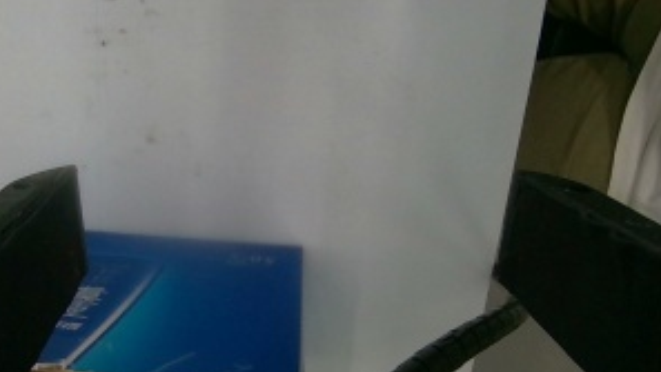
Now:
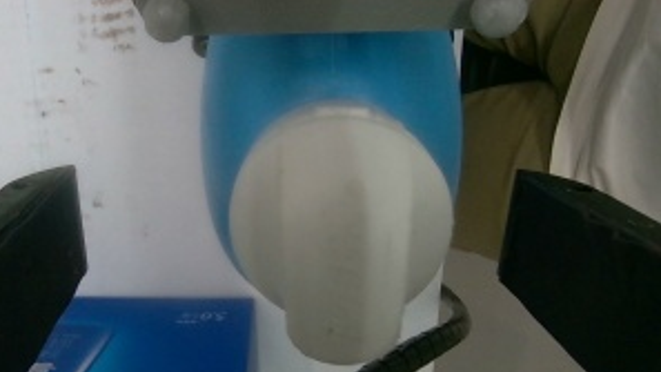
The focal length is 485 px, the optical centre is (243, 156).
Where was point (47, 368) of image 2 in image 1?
[99, 292]
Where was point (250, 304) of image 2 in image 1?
[299, 252]
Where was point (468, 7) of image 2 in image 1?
moved
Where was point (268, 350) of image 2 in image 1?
[311, 301]
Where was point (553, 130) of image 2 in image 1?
[624, 101]
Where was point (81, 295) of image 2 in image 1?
[127, 231]
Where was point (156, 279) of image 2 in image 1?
[205, 220]
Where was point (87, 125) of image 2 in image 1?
[147, 57]
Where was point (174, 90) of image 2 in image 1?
[240, 25]
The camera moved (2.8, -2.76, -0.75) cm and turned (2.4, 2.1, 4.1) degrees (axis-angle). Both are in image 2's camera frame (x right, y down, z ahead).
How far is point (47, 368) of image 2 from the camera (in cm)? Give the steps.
Same point in image 1: (99, 292)
Lens distortion: small
With the camera's turn undone = (99, 292) rotated by (-2.4, -2.1, -4.1) degrees = (89, 327)
Disparity in x = 89 - 47 = 42 px
Pixels from centre = 89 - 243 = -154 px
Depth = (focal length * move right - pixels from centre * move ahead) / disparity = (485 * 2.8 - (-154) * (-0.75)) / 42 = (1358 - 115.5) / 42 = 1242.5 / 42 = 29.6 cm
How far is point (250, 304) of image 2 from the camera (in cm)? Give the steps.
Same point in image 1: (299, 252)
Lens distortion: small
With the camera's turn undone = (299, 252) rotated by (-2.4, -2.1, -4.1) degrees = (289, 269)
Disparity in x = 289 - 250 = 39 px
Pixels from centre = 289 - 243 = 46 px
Depth = (focal length * move right - pixels from centre * move ahead) / disparity = (485 * 2.8 - 46 * (-0.75)) / 39 = (1358 - (-34.5)) / 39 = 1392.5 / 39 = 35.7 cm
